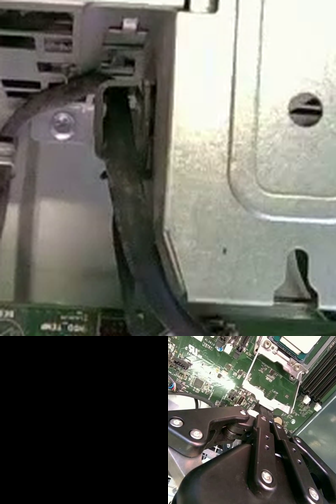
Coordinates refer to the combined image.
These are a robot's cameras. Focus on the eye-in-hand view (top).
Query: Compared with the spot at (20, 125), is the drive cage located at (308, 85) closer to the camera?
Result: yes
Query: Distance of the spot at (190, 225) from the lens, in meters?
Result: 0.122
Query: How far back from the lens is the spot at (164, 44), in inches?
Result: 5.2
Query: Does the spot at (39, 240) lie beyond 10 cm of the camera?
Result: yes
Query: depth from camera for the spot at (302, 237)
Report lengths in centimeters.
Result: 12.5
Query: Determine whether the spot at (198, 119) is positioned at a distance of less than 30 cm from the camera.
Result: yes
